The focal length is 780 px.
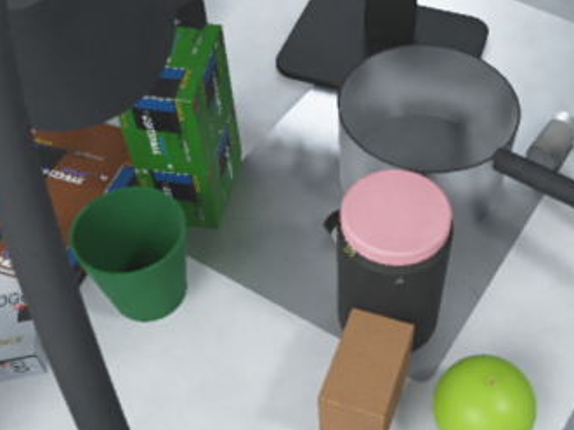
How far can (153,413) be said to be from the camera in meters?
0.641

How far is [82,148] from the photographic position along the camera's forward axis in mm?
809

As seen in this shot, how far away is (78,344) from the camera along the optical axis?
22.2cm

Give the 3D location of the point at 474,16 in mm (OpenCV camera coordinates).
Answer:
(225, -238, 918)

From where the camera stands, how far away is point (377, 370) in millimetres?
567

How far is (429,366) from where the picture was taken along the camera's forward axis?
648 mm

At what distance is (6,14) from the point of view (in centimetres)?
21.3

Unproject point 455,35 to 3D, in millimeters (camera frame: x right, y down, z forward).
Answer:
(198, -210, 898)

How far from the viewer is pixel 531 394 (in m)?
0.561

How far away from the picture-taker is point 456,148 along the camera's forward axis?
2.610ft

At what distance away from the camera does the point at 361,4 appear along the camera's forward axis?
0.941 meters
